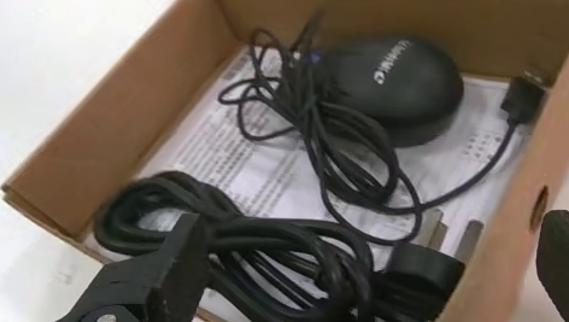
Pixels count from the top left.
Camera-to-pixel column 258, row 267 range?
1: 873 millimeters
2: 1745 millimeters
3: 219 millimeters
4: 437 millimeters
3: 219 millimeters

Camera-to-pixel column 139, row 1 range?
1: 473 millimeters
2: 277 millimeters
1: 473 millimeters

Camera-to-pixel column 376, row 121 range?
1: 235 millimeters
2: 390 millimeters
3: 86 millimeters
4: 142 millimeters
1: 235 millimeters

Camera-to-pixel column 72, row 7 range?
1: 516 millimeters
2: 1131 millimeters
1: 516 millimeters

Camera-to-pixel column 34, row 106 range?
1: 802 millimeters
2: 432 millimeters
2: 432 millimeters

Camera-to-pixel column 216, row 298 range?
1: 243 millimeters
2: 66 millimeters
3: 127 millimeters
1: 243 millimeters

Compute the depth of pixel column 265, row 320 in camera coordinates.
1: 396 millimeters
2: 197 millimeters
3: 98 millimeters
2: 197 millimeters

